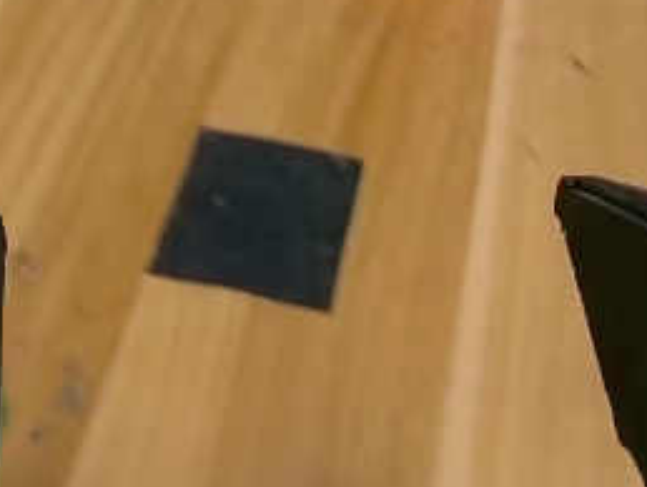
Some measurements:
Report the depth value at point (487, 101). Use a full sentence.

The distance between the lens and point (487, 101) is 31.8 cm.

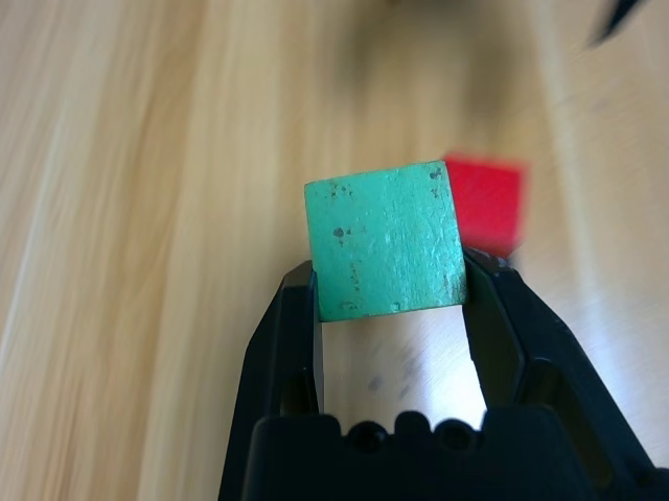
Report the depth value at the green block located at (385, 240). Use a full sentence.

The distance between the lens and the green block located at (385, 240) is 11.8 cm.

